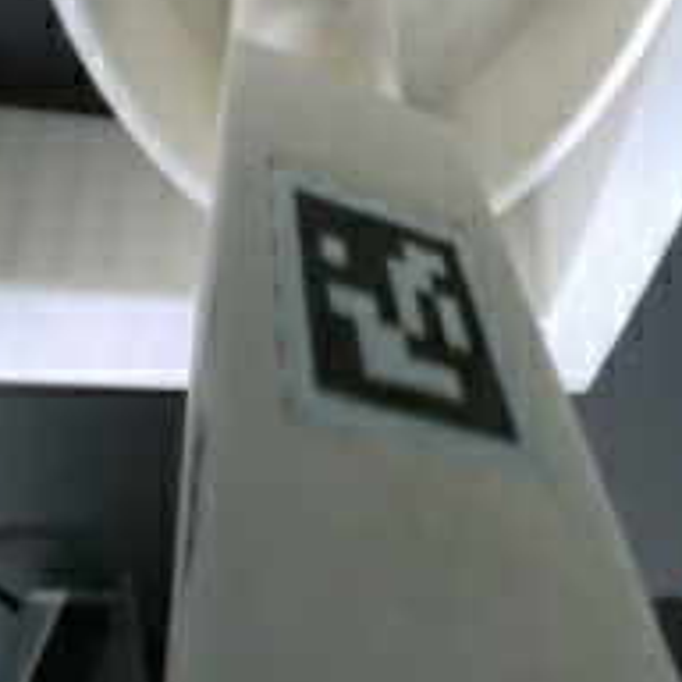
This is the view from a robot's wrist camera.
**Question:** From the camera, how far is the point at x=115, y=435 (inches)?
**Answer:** 7.9

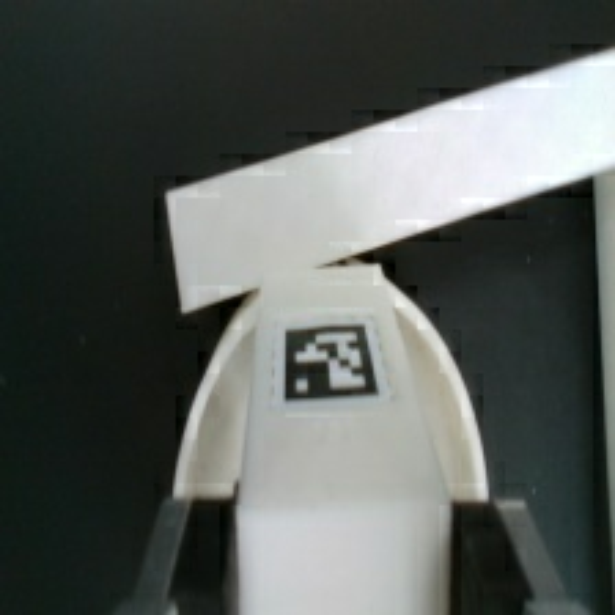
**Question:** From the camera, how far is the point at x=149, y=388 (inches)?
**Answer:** 6.3

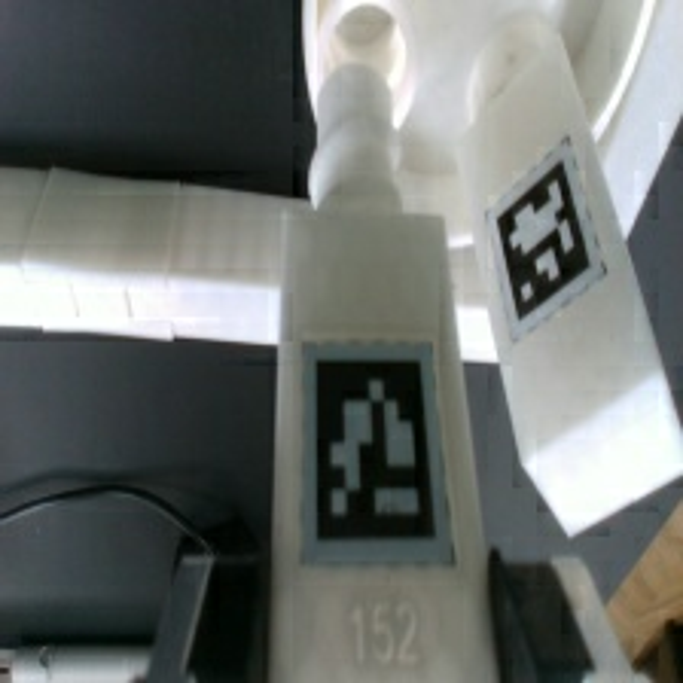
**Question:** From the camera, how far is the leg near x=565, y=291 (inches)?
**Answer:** 5.2

